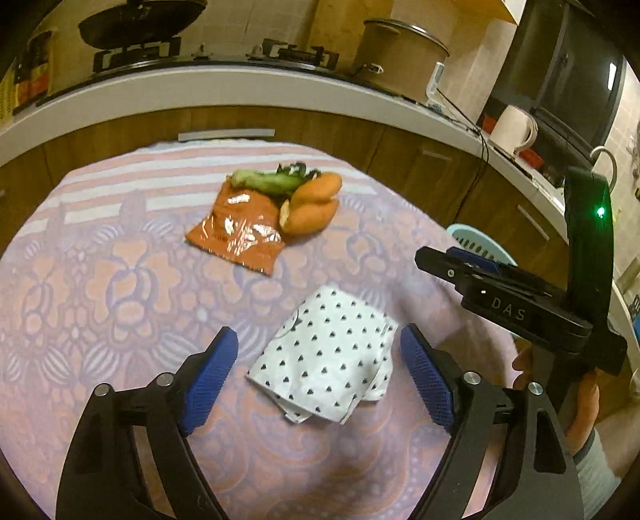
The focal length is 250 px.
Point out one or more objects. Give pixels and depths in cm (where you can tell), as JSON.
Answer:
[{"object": "white dotted paper napkin", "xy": [328, 355], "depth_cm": 13.0}, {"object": "patterned tablecloth", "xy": [100, 288]}, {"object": "orange snack wrapper", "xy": [236, 232], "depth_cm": 18.5}, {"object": "white kettle", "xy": [513, 130]}, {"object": "black cable", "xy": [485, 148]}]

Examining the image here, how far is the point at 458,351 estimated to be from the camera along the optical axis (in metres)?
0.181

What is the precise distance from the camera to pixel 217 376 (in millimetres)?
91

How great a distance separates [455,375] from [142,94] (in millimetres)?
377

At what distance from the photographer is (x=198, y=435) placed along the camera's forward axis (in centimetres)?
9.6

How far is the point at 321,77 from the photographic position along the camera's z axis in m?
0.341

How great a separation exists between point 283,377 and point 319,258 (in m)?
0.108

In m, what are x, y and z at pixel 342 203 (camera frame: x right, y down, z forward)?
(0.024, -0.065, 0.255)

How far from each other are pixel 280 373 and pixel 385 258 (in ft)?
0.480

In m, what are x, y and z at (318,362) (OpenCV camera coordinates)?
(-0.001, 0.053, 0.127)

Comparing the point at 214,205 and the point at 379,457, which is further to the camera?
the point at 214,205

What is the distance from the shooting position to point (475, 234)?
472 millimetres

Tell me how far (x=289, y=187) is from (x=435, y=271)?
14.5cm

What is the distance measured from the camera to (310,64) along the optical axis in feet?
1.448

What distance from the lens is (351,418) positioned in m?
0.128

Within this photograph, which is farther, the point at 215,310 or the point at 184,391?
the point at 215,310

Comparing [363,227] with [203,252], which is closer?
[203,252]

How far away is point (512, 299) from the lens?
0.318ft
